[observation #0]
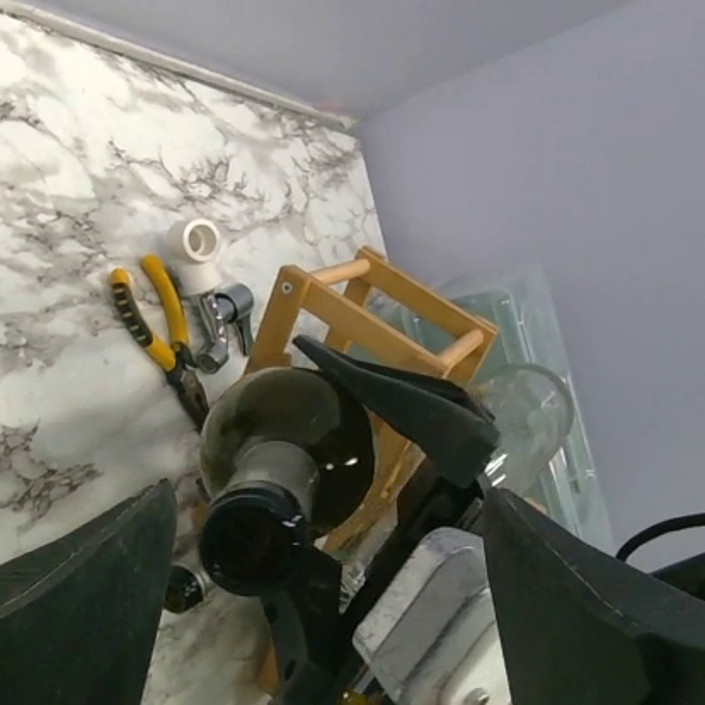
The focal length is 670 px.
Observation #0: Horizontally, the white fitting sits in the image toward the left.
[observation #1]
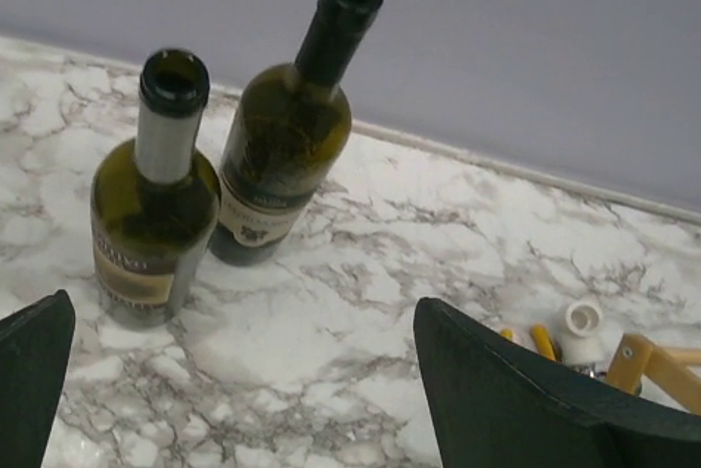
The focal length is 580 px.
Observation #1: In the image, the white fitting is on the right.
